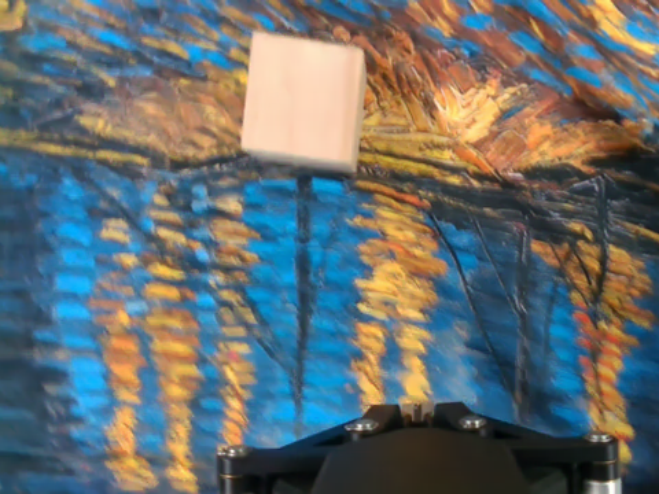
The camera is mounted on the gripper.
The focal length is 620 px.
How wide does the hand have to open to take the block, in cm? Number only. 6.2
